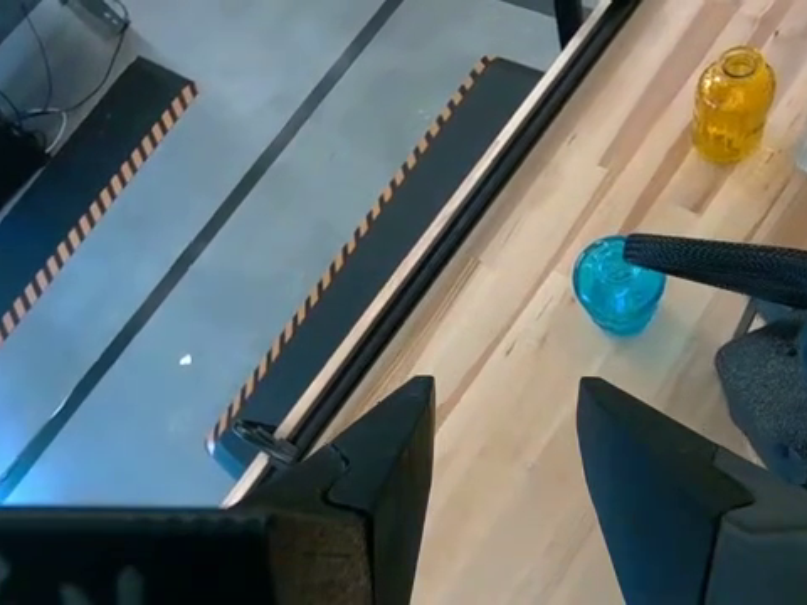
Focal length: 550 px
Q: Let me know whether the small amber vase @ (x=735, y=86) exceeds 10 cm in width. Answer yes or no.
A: No.
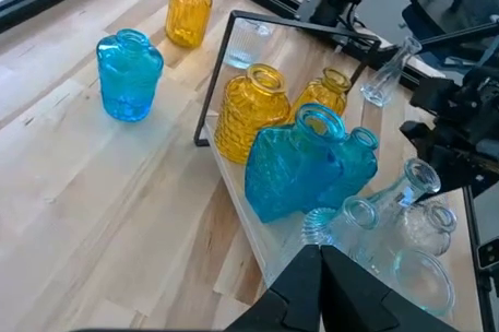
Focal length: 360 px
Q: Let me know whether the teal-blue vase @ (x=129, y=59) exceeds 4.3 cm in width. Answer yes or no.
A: Yes.
